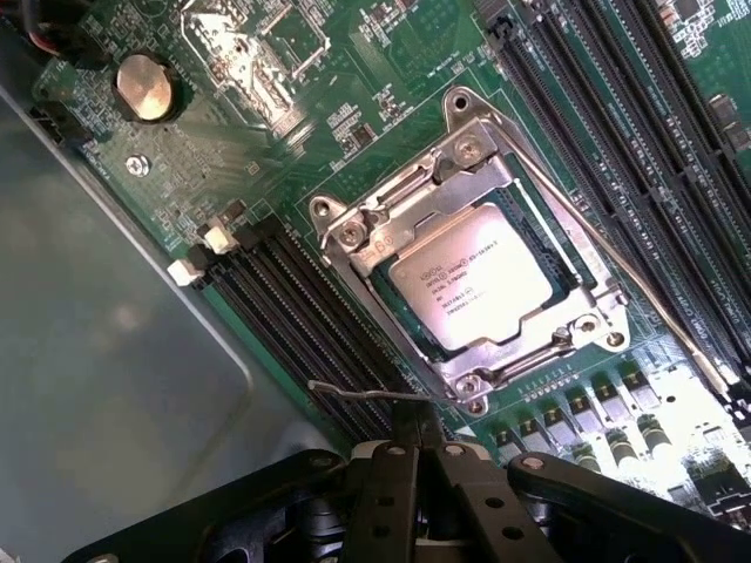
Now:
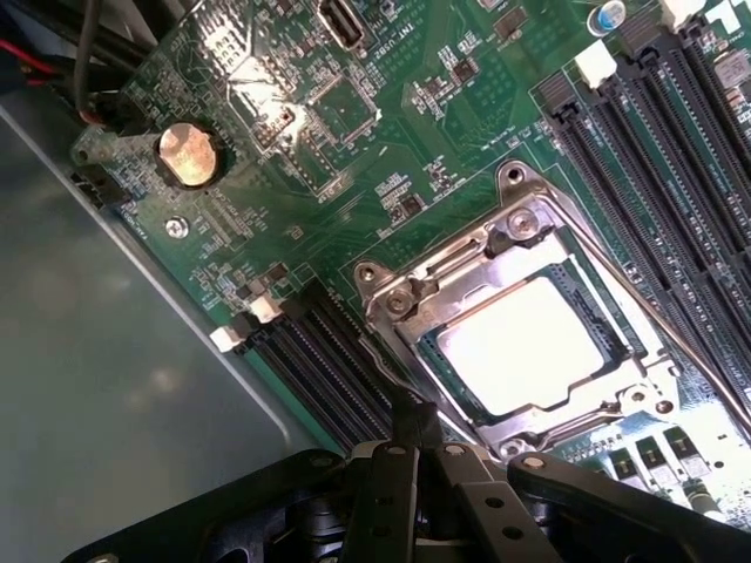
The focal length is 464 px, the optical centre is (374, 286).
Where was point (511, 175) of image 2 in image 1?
[457, 103]
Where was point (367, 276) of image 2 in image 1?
[322, 211]
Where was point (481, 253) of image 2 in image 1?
[429, 180]
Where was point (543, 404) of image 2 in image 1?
[497, 337]
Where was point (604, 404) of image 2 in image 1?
[557, 338]
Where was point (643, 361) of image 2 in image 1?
[593, 292]
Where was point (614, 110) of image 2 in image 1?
[551, 29]
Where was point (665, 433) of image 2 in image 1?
[618, 367]
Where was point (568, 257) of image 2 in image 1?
[513, 181]
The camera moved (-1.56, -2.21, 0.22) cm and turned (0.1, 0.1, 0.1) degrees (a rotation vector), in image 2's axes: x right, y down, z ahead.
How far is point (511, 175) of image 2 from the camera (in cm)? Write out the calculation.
Match in image 1: (457, 103)
Lens distortion: small
With the camera's turn undone = (457, 103) rotated by (-0.1, -0.1, -0.1) degrees = (456, 104)
Disparity in y = 104 - 175 = -71 px
Pixels from centre = 104 - 286 = -182 px
Depth = (focal length * move down - pixels from centre * move ahead) / disparity = (464 * (-2.21) - (-182) * 0.22) / (-71) = (-1025.44 - (-40.04)) / (-71) = -985.4 / (-71) = 13.9 cm
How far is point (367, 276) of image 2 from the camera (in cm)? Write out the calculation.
Match in image 1: (322, 211)
Lens distortion: small
With the camera's turn undone = (322, 211) rotated by (-0.1, -0.1, -0.1) degrees = (321, 212)
Disparity in y = 212 - 276 = -64 px
Pixels from centre = 212 - 286 = -74 px
Depth = (focal length * move down - pixels from centre * move ahead) / disparity = (464 * (-2.21) - (-74) * 0.22) / (-64) = (-1025.44 - (-16.28)) / (-64) = -1009.16 / (-64) = 15.8 cm
